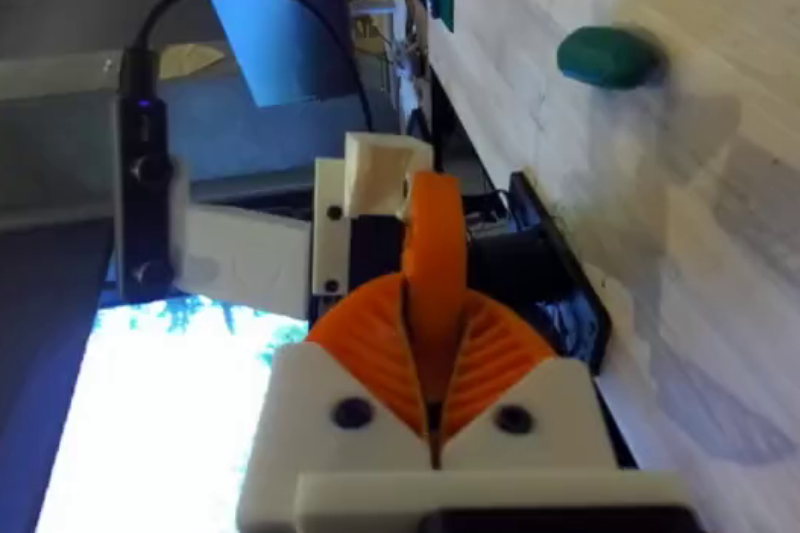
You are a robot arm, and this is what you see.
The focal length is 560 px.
The longest measurement of the dark green vegetable is around 64mm.
The dark green vegetable is at a depth of 296mm.
Measured point to point, the white holder at pixel x=375, y=170 and the dark green vegetable at pixel x=607, y=56 are 139mm apart.
